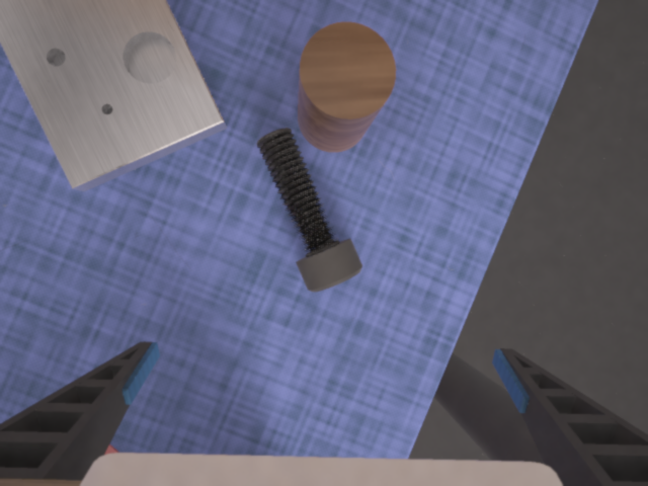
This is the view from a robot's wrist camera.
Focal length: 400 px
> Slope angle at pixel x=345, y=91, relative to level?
0°.
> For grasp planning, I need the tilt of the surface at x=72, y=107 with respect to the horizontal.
0°.
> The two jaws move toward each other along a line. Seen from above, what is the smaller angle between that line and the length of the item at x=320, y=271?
65°.
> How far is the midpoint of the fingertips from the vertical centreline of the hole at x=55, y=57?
15 centimetres.
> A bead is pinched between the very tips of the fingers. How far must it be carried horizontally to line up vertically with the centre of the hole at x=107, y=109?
12 centimetres.
